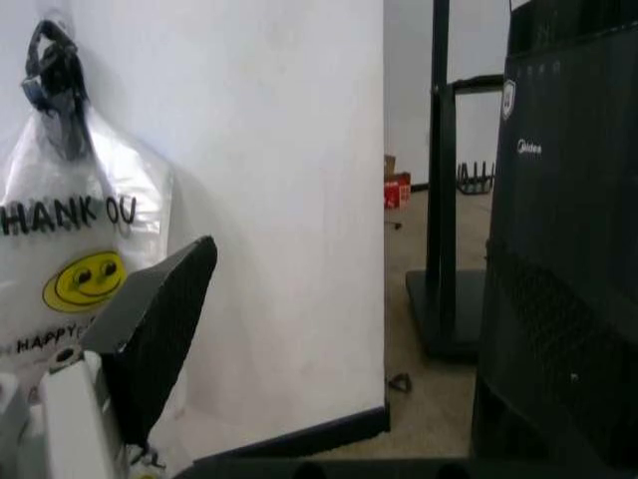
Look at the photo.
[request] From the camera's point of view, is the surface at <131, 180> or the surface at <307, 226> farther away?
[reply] It's the surface at <307, 226>.
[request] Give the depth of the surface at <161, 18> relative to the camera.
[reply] That's 19.1 in.
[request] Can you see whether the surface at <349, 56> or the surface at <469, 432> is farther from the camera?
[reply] The surface at <469, 432> is farther.
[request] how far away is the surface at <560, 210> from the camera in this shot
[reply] It's 16.7 in away.
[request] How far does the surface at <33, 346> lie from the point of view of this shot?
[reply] I'd say 18.4 in.
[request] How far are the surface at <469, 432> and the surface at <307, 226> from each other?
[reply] Roughly 19.9 in in a straight line.
